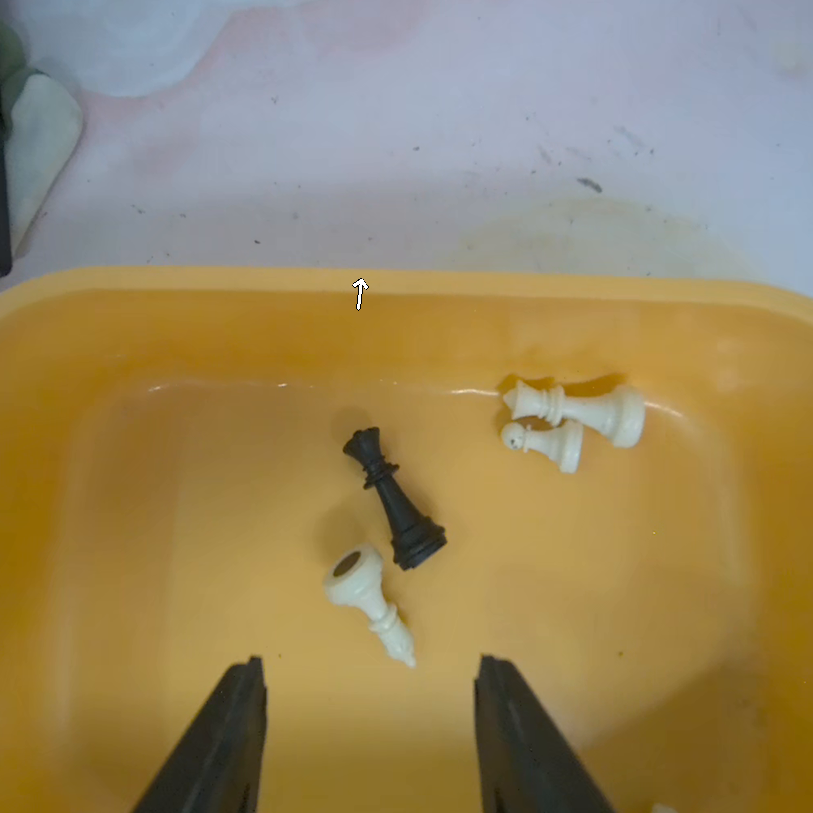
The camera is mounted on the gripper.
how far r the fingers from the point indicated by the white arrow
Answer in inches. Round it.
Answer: 3
